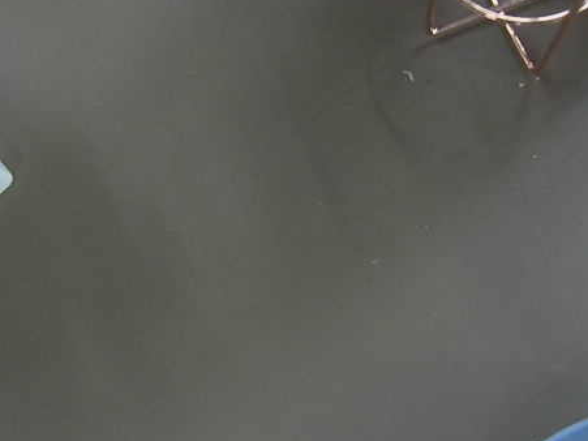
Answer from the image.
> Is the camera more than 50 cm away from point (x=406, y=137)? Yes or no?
No.
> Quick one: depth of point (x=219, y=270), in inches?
12.4 in.
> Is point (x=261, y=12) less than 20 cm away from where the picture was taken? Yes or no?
No.
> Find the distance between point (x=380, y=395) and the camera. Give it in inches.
11.5 in.
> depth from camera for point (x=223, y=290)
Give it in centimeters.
31.3 cm.
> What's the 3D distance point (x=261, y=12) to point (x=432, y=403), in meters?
0.231 m.
